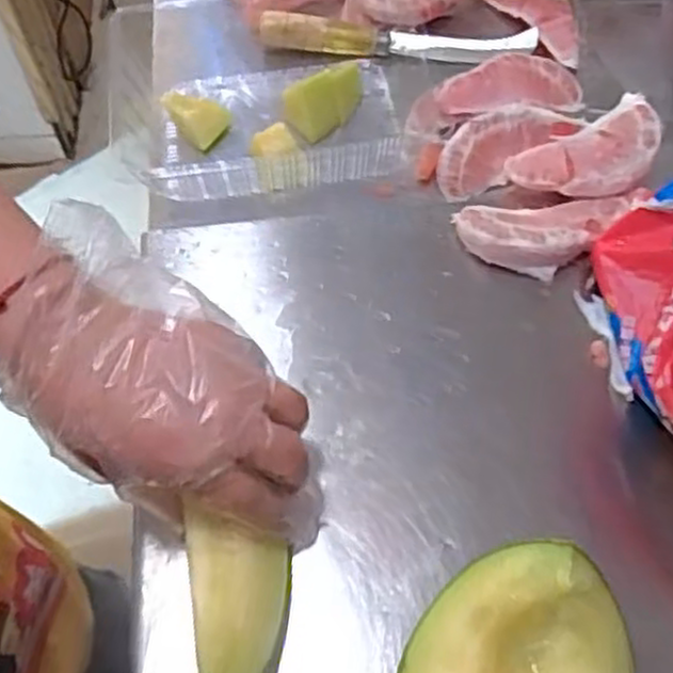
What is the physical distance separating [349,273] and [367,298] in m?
0.021

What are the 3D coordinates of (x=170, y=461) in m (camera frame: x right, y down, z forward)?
(-0.068, 0.050, 0.339)

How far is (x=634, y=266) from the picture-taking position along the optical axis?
0.466 meters

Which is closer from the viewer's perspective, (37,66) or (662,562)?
(662,562)

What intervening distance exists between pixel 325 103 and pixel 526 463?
27.0 centimetres

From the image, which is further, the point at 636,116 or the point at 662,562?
the point at 636,116

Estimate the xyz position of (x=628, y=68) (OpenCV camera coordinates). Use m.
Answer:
(0.220, -0.202, 0.595)

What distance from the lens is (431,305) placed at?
1.601 feet

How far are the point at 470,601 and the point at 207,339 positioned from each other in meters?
0.161

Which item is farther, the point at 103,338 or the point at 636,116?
the point at 636,116

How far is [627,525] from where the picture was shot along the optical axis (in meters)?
0.430

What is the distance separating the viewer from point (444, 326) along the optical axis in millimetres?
481

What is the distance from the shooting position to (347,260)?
0.505 m

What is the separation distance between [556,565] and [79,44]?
157.8cm

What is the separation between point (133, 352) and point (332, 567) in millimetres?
156

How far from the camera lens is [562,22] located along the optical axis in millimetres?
587

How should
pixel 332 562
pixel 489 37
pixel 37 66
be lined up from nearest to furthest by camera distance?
pixel 332 562 → pixel 489 37 → pixel 37 66

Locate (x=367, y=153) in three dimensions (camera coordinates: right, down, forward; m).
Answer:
(0.021, -0.124, 0.539)

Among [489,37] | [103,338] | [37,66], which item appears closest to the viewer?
[103,338]

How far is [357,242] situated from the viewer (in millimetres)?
513

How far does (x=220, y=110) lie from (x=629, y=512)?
1.171 ft

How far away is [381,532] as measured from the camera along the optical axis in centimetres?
42.1

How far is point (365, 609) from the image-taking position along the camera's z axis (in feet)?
1.334
